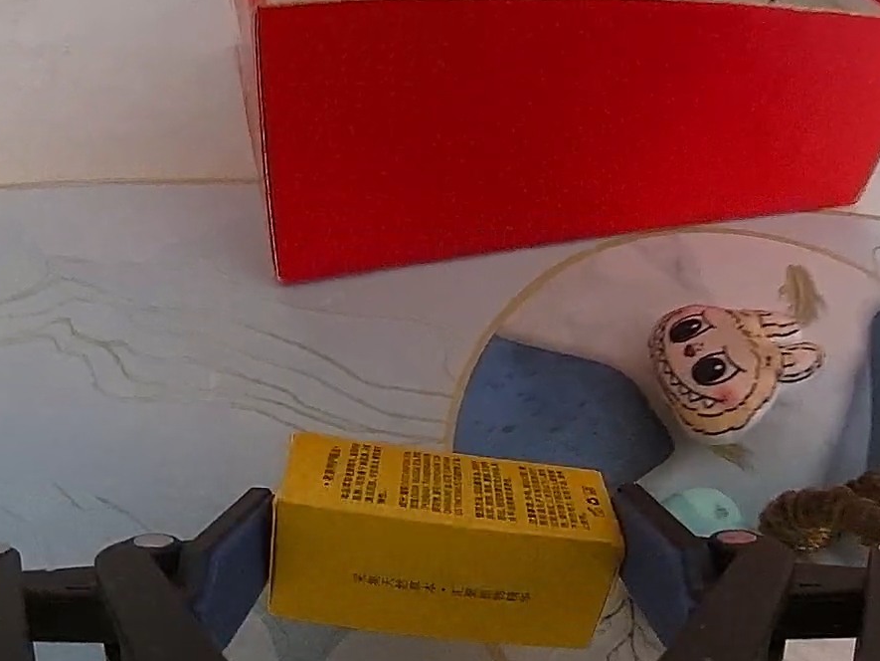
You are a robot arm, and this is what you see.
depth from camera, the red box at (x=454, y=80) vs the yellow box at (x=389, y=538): farther
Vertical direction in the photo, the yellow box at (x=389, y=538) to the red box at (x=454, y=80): up.
